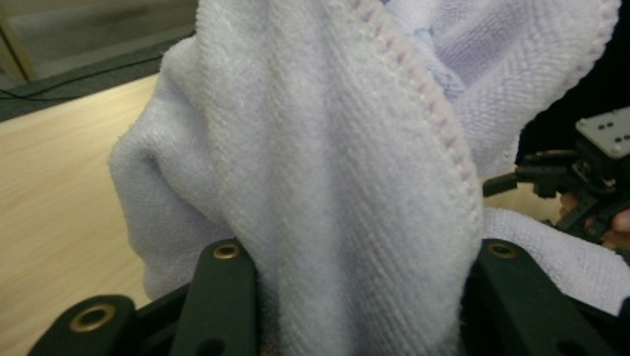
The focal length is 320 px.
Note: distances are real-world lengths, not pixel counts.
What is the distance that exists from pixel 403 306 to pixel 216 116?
0.055m

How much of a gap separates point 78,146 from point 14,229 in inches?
4.20

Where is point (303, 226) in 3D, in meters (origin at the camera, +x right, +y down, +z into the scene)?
(-0.002, 0.010, 0.064)

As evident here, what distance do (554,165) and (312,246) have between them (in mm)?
410

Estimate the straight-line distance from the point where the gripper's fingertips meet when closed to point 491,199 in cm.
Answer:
41.2

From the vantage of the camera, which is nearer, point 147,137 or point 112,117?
point 147,137

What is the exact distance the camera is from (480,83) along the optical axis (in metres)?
0.071

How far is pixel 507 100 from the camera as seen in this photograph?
0.224 ft

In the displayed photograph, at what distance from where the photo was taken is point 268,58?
0.066 m

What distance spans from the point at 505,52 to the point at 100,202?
1.189ft

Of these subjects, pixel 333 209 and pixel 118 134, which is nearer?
pixel 333 209

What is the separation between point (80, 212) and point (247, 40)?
0.328m

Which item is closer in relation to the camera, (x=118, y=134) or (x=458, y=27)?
(x=458, y=27)

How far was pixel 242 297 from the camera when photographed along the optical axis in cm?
6.0

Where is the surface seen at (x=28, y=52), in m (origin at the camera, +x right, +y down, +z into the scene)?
(-1.167, -0.513, 1.306)

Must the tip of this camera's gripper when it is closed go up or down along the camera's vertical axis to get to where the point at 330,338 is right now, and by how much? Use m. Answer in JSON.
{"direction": "down", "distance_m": 0.026}

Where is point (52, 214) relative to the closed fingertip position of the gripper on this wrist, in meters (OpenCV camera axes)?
(-0.258, 0.027, 0.189)

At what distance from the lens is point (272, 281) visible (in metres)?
0.071

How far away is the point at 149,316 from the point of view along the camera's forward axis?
64 millimetres

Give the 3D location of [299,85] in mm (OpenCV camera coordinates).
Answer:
(-3, -18, 61)

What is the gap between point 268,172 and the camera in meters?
0.069

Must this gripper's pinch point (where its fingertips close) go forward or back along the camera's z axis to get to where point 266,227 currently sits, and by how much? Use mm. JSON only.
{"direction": "back", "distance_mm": 43}

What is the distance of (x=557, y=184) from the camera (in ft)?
1.165

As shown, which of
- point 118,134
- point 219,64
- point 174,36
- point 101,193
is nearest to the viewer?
point 219,64

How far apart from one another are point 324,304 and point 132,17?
203.4cm

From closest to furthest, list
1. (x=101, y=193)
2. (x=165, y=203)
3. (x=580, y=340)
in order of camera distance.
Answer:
(x=580, y=340), (x=165, y=203), (x=101, y=193)

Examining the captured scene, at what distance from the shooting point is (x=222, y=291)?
62mm
